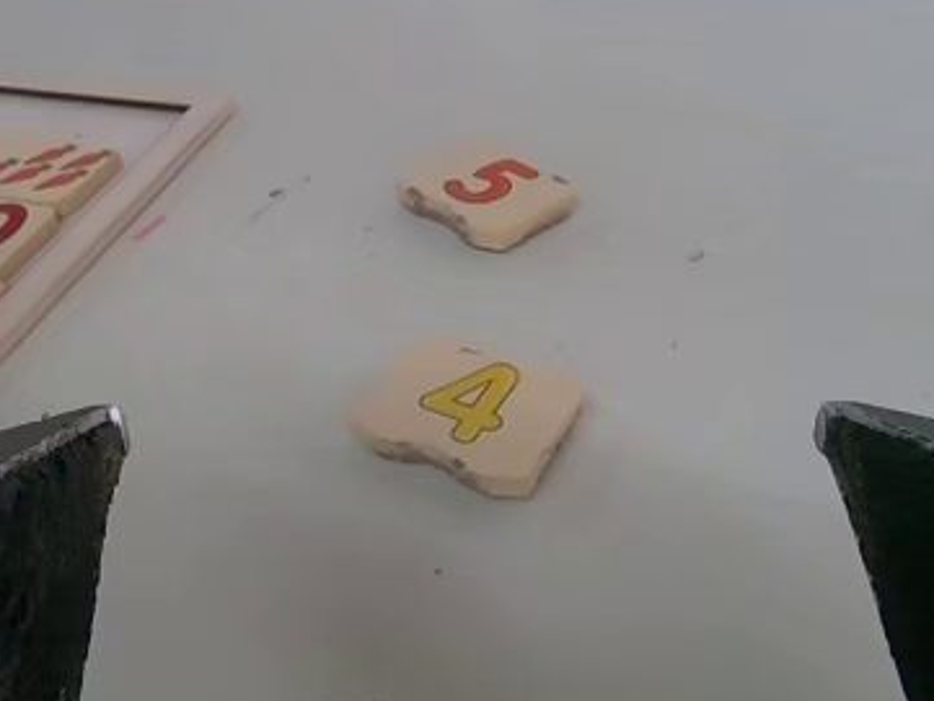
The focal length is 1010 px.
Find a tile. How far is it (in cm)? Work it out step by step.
Location: (485, 417)
Endpoints: (380, 381), (558, 446)
Size in pixels = sqrt((558 - 380)**2 + (446 - 381)**2) = 189 px
Actual size ~ 3.5 cm
Distance from the camera = focal length * actual size / size in pixels = 1010 * 3.5 / 189 = 18.7 cm
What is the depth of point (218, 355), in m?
0.201
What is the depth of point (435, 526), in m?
0.165
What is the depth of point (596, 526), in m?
0.162
